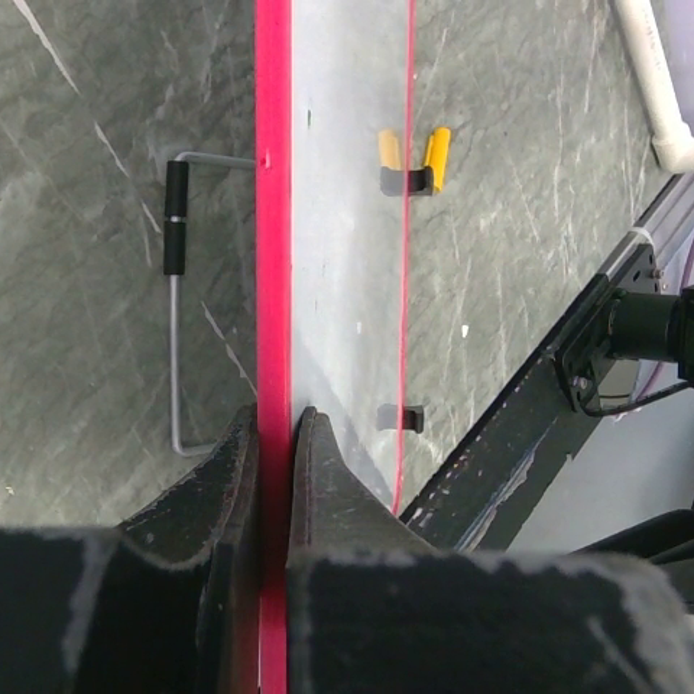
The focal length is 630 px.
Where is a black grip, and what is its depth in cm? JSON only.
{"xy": [177, 166], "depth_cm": 30.3}
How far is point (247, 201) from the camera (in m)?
0.33
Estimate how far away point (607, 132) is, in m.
0.57
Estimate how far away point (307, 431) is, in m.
0.12
